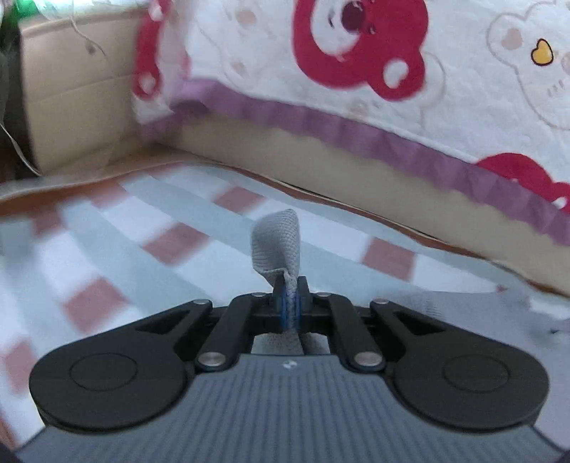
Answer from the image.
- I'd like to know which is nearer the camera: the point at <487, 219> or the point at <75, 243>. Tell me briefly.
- The point at <75, 243> is in front.
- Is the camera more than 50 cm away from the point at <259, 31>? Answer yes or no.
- no
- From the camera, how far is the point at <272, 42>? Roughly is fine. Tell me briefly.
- Close to 37 cm.
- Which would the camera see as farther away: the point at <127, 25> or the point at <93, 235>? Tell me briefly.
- The point at <127, 25>, I'd say.
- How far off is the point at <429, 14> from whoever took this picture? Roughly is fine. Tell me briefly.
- Its depth is about 24 cm.
